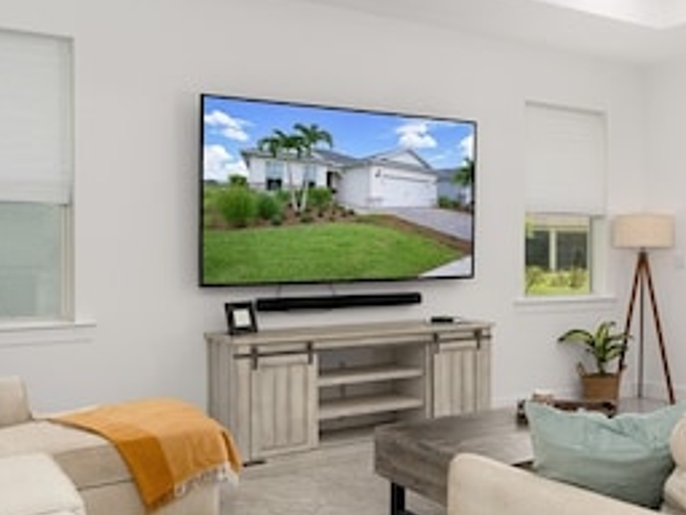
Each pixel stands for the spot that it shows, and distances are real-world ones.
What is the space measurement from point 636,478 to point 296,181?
3.50 metres

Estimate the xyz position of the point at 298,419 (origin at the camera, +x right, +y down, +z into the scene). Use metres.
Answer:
(-0.22, 0.90, 4.72)

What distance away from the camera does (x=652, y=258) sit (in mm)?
6457

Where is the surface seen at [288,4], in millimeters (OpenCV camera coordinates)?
(-301, -1523, 5148)

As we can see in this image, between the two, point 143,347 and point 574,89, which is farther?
point 574,89

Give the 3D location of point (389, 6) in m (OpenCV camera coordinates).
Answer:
(0.32, -1.56, 5.24)

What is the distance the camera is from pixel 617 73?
21.0 ft

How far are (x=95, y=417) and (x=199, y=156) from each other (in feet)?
5.53

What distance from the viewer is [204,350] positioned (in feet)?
16.2

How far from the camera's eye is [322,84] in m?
5.25

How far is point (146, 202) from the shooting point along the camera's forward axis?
189 inches

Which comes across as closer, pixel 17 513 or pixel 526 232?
pixel 17 513

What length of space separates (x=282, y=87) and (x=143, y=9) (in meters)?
0.87

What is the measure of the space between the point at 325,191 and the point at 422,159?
73cm

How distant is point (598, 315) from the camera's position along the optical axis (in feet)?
20.8

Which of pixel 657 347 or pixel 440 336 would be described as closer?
pixel 440 336

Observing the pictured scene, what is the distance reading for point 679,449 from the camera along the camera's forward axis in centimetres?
173

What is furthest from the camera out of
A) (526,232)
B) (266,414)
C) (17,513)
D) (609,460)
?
(526,232)

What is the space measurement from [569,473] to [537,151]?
4.54 m

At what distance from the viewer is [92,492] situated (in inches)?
131

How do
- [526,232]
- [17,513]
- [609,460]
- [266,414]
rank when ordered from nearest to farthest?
[609,460] < [17,513] < [266,414] < [526,232]

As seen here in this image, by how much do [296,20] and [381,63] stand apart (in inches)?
24.3

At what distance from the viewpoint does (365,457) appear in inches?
187
